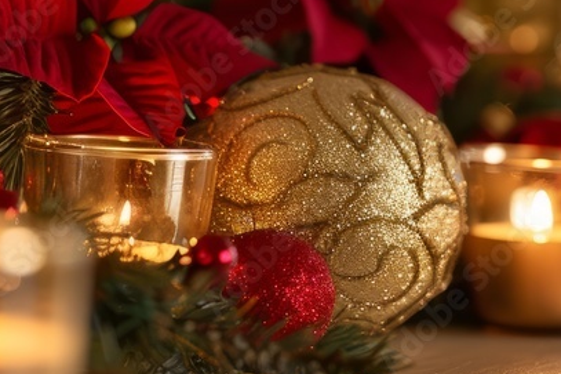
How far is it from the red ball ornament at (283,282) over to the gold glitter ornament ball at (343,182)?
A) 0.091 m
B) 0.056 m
B)
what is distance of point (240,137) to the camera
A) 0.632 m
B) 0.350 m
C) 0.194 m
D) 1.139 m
A)
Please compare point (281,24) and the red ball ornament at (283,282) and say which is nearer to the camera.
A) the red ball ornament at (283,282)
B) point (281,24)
A)
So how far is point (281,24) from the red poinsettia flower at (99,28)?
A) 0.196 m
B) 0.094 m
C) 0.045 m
B)
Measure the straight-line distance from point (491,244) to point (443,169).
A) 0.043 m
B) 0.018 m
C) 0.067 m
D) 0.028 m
C)
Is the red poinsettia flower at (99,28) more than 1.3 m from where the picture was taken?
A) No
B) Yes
A)
